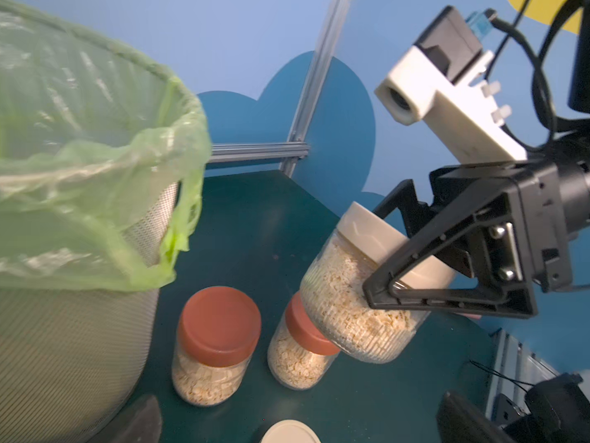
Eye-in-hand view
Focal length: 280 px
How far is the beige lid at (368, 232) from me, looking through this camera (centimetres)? ~16.6 centimetres
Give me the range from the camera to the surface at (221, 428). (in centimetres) ~29.3 centimetres
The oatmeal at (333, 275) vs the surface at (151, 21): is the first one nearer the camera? yes
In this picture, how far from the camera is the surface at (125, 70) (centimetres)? ~23.8 centimetres
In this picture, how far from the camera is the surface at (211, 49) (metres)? ~0.540 metres
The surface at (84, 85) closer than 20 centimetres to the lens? no
